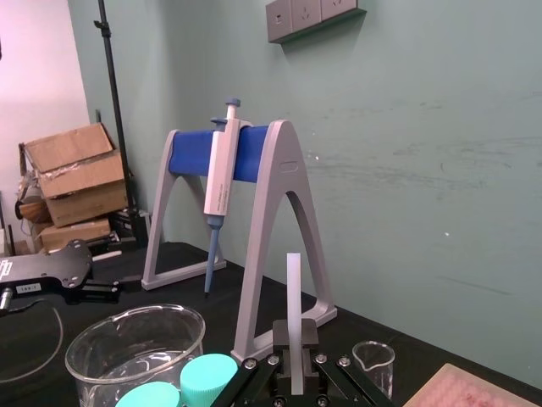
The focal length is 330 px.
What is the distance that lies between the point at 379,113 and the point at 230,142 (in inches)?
15.56

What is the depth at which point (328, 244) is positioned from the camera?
2.773ft

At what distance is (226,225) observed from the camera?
1.171 m

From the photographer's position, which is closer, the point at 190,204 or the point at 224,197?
the point at 224,197

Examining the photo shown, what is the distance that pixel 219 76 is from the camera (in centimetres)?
104.9

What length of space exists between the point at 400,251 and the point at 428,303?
116mm

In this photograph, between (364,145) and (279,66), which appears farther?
(279,66)

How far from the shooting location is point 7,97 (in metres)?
1.924

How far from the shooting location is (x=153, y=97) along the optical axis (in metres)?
1.424

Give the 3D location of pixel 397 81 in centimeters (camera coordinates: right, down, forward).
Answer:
(23.6, -24.4, 63.5)

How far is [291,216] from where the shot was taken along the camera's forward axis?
91.3 cm

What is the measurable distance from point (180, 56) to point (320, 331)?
1116 mm

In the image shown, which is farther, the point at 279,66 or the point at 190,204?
the point at 190,204

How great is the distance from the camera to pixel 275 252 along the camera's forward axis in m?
0.996

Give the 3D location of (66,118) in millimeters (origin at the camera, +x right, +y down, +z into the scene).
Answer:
(-1330, -581, 2116)

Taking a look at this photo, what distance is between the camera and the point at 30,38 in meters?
1.948

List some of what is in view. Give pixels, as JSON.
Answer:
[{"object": "rod", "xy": [294, 292]}]

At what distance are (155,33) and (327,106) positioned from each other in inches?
36.32
